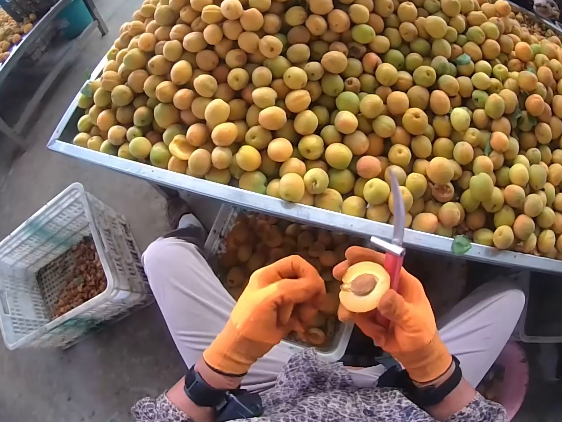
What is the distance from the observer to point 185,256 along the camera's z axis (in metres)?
0.50

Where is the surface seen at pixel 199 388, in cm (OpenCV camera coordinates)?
(-8.9, 20.5, 28.9)

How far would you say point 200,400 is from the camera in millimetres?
289

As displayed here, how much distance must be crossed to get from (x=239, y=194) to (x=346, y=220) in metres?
0.18

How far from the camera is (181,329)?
44.1 centimetres

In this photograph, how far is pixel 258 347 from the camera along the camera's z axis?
29.9cm

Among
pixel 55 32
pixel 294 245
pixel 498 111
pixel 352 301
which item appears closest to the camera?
pixel 352 301

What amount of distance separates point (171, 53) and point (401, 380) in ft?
2.12

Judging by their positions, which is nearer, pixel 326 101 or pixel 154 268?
pixel 154 268

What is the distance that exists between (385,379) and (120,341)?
0.82 m

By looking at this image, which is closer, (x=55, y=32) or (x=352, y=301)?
(x=352, y=301)

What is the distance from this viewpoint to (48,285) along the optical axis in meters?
0.85

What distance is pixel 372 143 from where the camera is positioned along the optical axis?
1.661ft

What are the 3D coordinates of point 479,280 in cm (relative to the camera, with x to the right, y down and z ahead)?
(47.7, 17.9, 59.3)

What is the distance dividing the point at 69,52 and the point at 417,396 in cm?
185.7

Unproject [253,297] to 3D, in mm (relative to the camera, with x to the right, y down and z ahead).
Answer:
(-27, 85, 288)

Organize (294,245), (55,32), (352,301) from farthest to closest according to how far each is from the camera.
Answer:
1. (55,32)
2. (294,245)
3. (352,301)

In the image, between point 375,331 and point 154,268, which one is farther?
point 154,268

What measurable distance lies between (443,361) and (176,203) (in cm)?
84.7

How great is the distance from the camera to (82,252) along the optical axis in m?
0.88

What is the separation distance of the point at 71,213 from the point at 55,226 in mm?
74

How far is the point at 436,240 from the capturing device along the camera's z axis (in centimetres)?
44.5

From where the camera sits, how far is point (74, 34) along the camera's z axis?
1.12m
